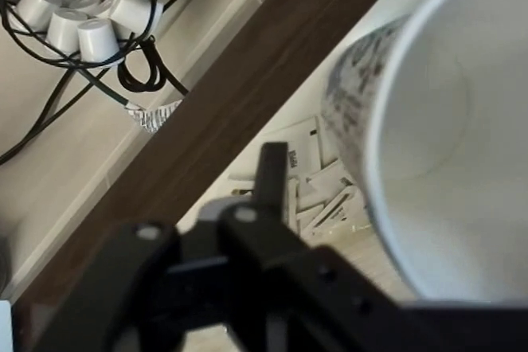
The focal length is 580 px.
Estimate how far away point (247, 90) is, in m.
0.257
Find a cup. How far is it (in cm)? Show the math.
Position in the image: (64, 39)
Endpoints: (59, 50), (72, 10)
Size in pixels = √((72 - 59)² + (50 - 10)²) = 42 px
True size ≈ 4.9 cm
Depth = focal length · true size / size in pixels = 580 · 4.9 / 42 = 67.7 cm
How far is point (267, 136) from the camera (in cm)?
24.7
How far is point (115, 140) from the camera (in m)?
0.969
